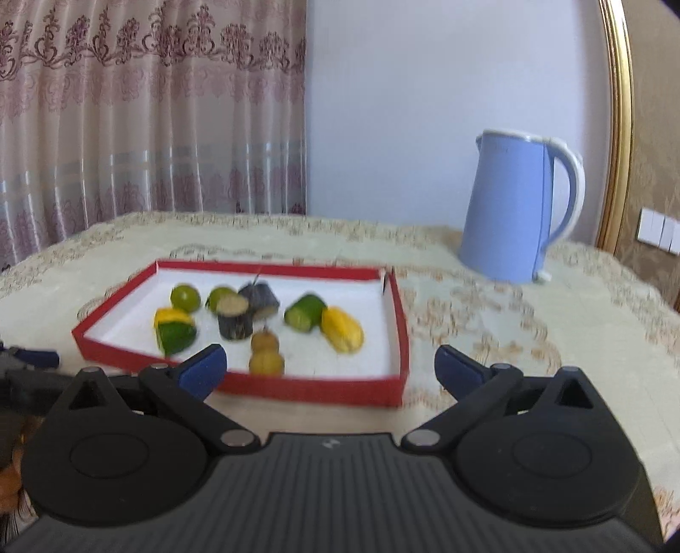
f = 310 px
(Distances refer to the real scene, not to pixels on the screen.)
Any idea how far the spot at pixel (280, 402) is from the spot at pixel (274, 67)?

I'd say 1346 millimeters.

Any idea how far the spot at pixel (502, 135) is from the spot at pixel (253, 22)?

I'd say 1206 millimeters.

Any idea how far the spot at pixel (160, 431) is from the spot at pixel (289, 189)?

I'd say 1449 millimeters.

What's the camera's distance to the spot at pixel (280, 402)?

Its depth is about 229 millimeters.

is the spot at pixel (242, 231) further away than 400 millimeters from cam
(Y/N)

Y

